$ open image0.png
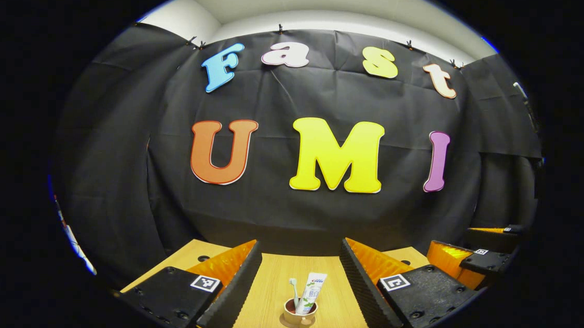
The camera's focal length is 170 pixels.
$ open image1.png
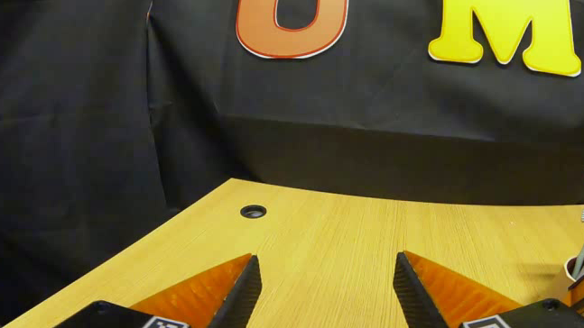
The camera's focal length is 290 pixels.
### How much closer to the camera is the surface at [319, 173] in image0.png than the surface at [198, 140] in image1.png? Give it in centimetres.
12.0

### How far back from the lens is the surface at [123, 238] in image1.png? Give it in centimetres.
69.0

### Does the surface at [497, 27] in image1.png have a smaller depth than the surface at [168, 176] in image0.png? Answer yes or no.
Yes.

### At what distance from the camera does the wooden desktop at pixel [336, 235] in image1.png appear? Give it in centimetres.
47.0

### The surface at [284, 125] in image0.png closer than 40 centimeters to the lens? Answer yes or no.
No.

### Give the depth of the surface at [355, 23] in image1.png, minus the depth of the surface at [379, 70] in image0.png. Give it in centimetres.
-10.0

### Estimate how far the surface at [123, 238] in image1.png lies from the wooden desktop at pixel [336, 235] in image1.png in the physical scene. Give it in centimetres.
60.9

